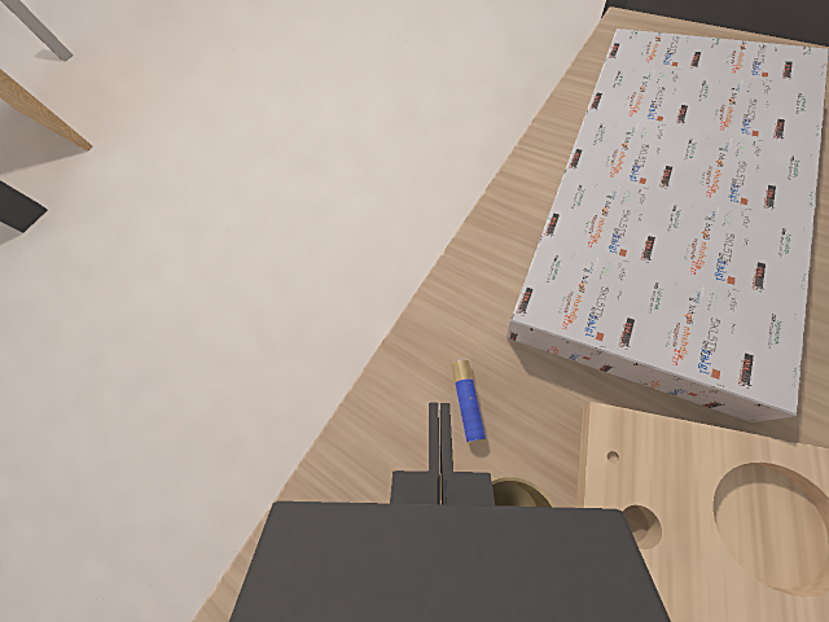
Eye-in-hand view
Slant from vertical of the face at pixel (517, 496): 89°
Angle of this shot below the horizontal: 66°
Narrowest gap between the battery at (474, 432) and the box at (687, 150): 3 centimeters
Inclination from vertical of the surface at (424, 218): 90°
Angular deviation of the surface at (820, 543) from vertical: 89°
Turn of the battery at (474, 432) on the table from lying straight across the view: 81°
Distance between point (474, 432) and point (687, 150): 21 centimeters
